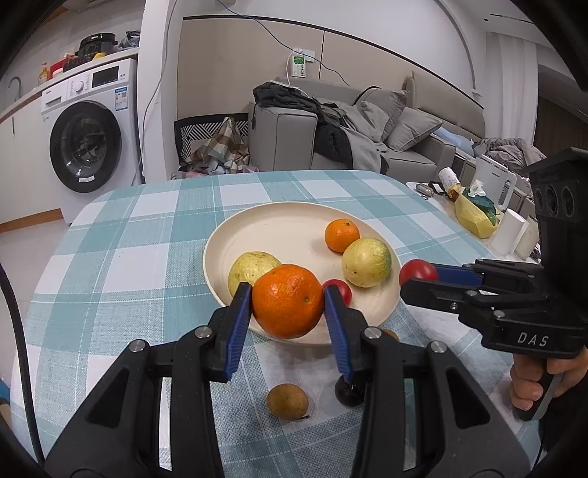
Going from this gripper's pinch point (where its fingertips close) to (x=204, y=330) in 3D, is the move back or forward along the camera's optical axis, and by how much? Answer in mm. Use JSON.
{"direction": "back", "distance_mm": 53}

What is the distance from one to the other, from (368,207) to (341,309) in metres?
0.30

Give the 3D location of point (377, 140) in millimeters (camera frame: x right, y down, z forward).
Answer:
(524, -520, 1168)

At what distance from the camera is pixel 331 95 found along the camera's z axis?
4.686 ft

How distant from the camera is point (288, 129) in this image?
2.855 feet

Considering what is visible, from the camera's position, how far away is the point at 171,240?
0.822 ft

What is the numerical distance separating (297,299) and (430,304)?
0.284ft

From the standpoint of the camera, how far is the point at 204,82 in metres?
1.22

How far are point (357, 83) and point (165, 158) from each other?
4.990ft

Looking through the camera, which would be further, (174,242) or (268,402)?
(174,242)

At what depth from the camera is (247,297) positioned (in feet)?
0.35

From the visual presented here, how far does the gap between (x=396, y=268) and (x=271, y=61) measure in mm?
1614

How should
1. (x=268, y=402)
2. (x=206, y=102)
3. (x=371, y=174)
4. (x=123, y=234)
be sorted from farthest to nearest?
1. (x=206, y=102)
2. (x=371, y=174)
3. (x=123, y=234)
4. (x=268, y=402)

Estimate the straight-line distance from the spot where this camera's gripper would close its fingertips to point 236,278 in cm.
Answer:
4.6

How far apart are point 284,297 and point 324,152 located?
978mm

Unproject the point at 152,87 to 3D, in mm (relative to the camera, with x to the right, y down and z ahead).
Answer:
(-622, -657, 749)

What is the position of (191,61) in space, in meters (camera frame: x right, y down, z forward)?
(-0.643, -1.129, 1.093)

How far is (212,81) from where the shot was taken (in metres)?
1.23

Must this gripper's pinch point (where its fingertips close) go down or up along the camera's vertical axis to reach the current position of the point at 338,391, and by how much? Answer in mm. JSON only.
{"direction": "down", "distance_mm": 71}

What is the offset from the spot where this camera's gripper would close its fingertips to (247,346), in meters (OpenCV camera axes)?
(-0.030, 0.055, 0.026)

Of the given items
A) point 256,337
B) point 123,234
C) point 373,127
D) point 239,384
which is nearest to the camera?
point 239,384

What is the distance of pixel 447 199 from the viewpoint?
709mm

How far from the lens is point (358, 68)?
1.41 meters

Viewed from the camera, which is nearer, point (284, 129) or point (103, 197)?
point (103, 197)

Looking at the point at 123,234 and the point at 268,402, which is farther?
the point at 123,234

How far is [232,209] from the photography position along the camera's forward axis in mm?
320

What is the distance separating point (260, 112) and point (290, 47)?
732mm
